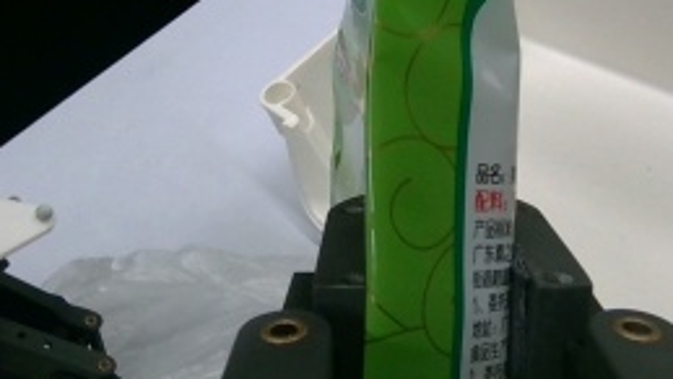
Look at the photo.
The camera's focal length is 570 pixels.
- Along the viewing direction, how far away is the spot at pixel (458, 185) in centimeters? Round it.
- 7 cm
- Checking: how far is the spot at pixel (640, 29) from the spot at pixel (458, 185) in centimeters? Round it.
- 30 cm
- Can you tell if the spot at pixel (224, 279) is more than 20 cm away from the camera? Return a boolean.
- true
